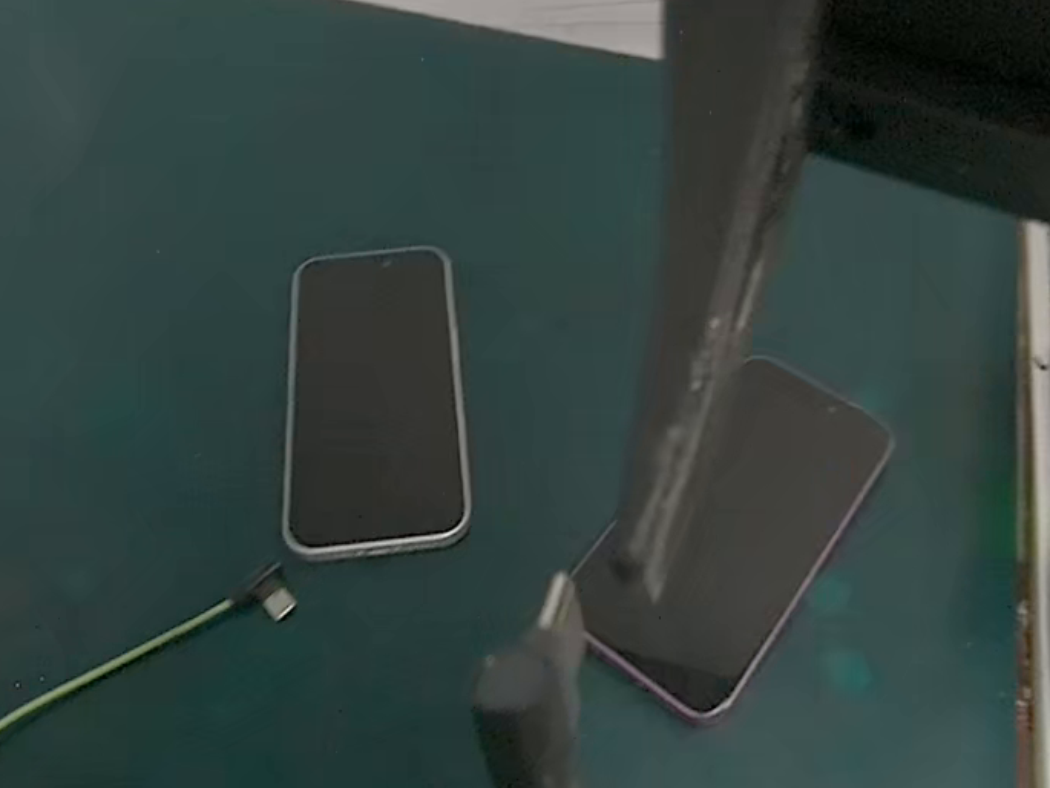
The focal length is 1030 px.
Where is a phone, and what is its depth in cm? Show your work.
Pixel: (370, 390)
Edge pixels: (287, 410), (462, 395)
Span in the image = √((462 − 287)² + (410 − 395)²) = 176 px
True span ≈ 7.4 cm
Distance from the camera = focal length × true span / span in the image = 1030 × 7.4 / 176 = 43.3 cm
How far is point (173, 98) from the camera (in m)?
0.577
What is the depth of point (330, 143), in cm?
55.4
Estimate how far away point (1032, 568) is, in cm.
39.4
